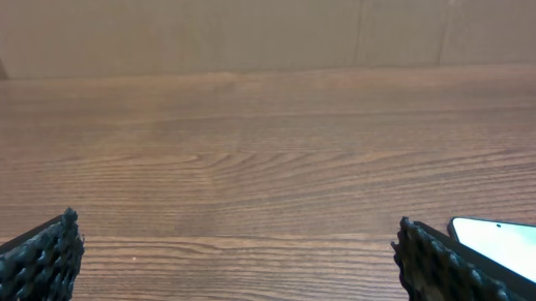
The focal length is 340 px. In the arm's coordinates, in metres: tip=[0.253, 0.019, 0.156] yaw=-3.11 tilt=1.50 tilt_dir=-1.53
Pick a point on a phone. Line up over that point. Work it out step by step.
Phone: at (520, 245)
Going straight down, the gripper lands: below the picture
Error right in the picture ≈ 0.221 m
Error up in the picture ≈ 0.116 m
Picture right, in the arm's axes = (cos(yaw), sin(yaw)) = (cos(-3.11), sin(-3.11)) = (-1.000, -0.032)
Picture up, in the arm's axes = (-sin(yaw), cos(yaw)) = (0.032, -1.000)
Move = error right × picture right + error up × picture up = 0.221 × (-1.000, -0.032) + 0.116 × (0.032, -1.000) = (-0.217, -0.123) m
Target = tip + move = (0.253, 0.019) + (-0.217, -0.123) = (0.036, -0.104) m
Distance to move = √((-0.217)² + (-0.123)²) = 0.249 m
Lined up before moving (within 0.02 m)? 0.249 ≥ 0.02, so no
